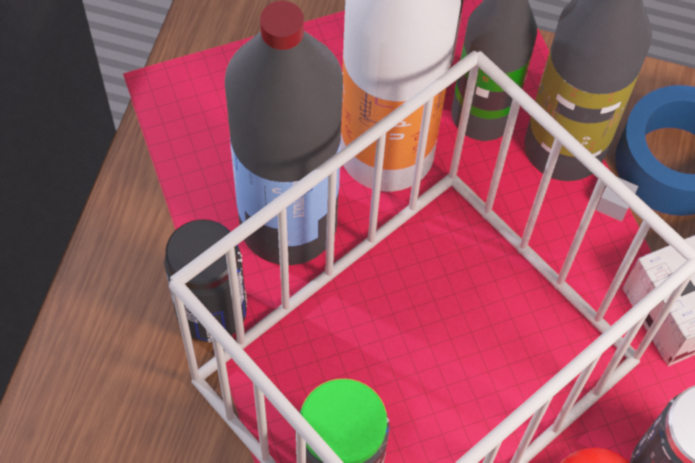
Work out how far the jar located at (347, 422) is from the camera's viewpoint.
Answer: About 99.3 cm
Camera distance of the bottle located at (284, 129)?
Answer: About 95.8 cm
Of point (205, 341) and point (578, 359), which one is farther from the camera?
Answer: Point (205, 341)
Point (253, 294) vs point (253, 224): is the first one nearer the camera? (Y/N)
Answer: N
From the camera, how far is point (343, 385)?
Answer: About 100.6 cm
